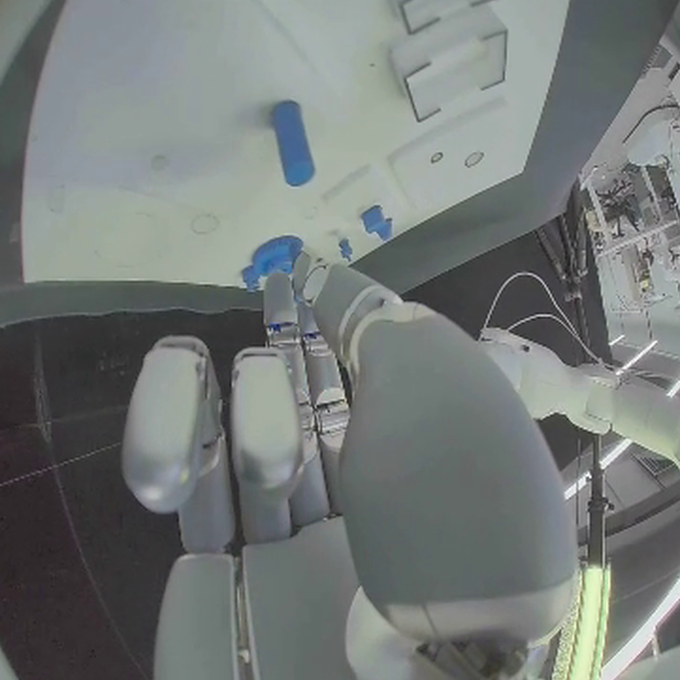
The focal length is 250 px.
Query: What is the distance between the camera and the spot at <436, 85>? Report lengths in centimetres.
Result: 11.9 centimetres
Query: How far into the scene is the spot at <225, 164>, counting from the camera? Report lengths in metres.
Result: 0.146 metres
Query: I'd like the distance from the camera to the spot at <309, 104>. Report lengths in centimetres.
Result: 13.3 centimetres
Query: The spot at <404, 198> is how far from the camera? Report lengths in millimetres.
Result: 265 millimetres
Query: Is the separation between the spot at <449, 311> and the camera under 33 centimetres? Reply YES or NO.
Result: NO
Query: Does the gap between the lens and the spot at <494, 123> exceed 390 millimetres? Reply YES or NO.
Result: NO
